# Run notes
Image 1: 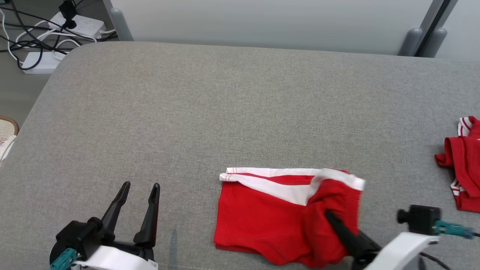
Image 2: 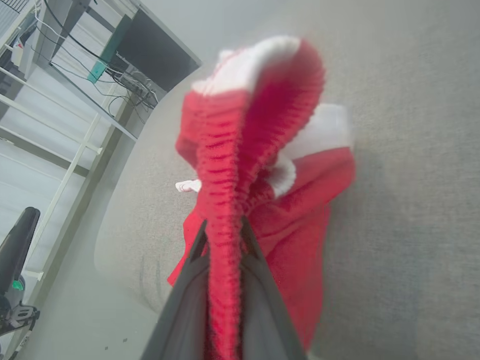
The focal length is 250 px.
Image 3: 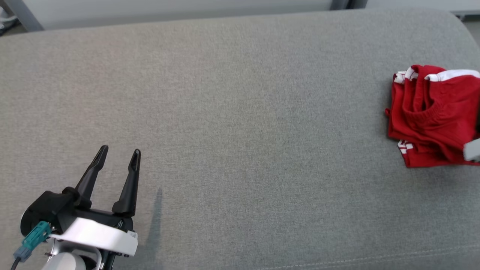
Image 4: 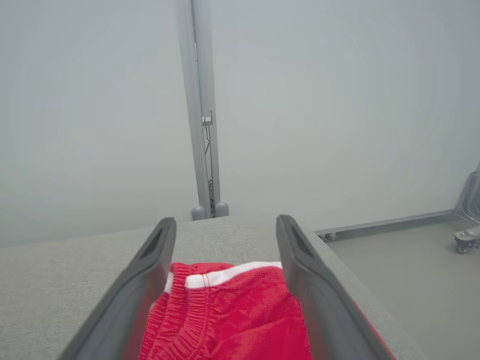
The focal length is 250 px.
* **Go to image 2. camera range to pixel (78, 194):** 2.1 metres
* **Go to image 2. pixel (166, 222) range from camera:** 0.3 metres
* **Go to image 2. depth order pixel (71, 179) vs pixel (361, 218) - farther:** pixel (71, 179)
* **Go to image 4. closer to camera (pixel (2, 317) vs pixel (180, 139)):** pixel (2, 317)
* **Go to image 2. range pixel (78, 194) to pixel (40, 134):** 0.5 metres
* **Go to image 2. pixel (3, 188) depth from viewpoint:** 1.8 metres
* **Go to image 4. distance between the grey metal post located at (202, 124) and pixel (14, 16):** 0.4 metres
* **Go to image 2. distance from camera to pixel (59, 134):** 1.9 metres
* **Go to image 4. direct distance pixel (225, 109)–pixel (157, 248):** 0.6 metres
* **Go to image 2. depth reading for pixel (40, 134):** 1.9 metres
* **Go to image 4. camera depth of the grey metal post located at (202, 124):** 0.6 metres
